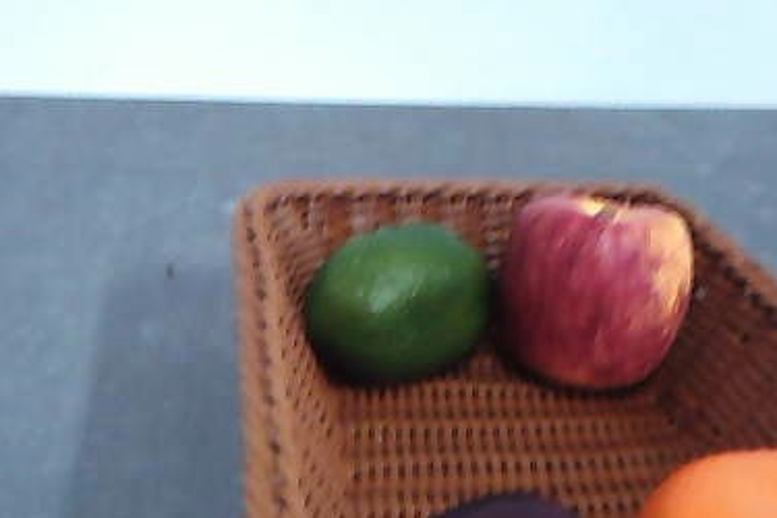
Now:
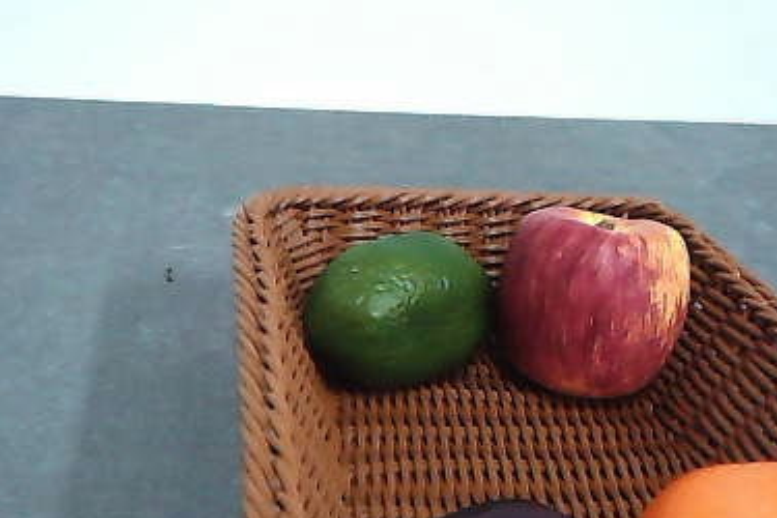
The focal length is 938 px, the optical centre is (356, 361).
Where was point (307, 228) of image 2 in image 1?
[307, 222]
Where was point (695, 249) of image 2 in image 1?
[697, 236]
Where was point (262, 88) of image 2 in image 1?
[260, 81]
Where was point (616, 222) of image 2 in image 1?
[617, 211]
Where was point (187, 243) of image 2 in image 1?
[187, 240]
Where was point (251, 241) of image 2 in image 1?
[251, 236]
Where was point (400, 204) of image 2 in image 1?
[400, 196]
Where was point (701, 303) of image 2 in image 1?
[704, 290]
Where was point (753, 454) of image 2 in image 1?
[756, 442]
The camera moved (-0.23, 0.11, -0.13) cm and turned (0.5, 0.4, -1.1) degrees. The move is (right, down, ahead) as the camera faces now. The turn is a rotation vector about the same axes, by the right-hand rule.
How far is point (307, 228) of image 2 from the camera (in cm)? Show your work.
In image 1: (307, 222)
Lens distortion: small
Without the rotation = (307, 222) rotated by (-0.5, -0.4, 1.1) degrees = (303, 229)
Shift in x = 303 - 307 = -4 px, too small to triangulate
Depth by eye ≈ 40.0 cm
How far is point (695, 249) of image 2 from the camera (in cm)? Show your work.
In image 1: (697, 236)
Lens distortion: small
Without the rotation = (697, 236) rotated by (-0.5, -0.4, 1.1) degrees = (691, 251)
Shift in x = 691 - 695 = -4 px, too small to triangulate
Depth by eye ≈ 38.5 cm
